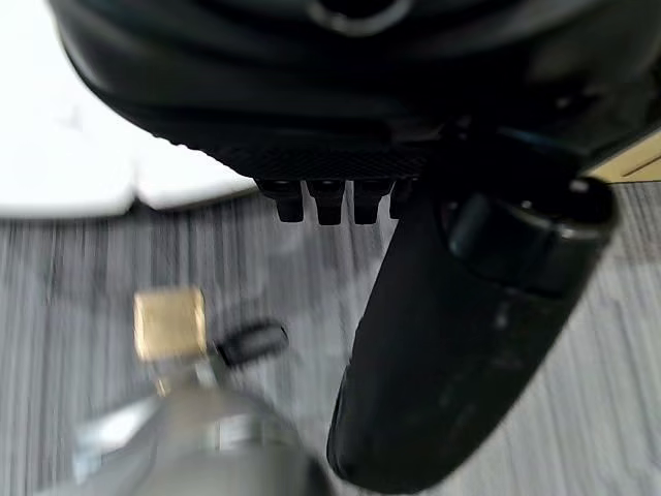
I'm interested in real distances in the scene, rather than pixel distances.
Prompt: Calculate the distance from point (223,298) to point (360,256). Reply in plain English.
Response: Close to 30.2 cm.

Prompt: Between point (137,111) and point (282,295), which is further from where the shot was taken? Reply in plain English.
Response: Point (282,295) is the more distant one.

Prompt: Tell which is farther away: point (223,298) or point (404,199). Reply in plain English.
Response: Point (223,298) lies farther out.

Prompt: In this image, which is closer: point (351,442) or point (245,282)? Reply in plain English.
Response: Point (351,442), it seems.

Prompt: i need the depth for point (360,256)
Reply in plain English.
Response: It's 70.1 cm away.

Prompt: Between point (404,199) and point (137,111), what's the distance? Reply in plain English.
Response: About 8.9 cm apart.

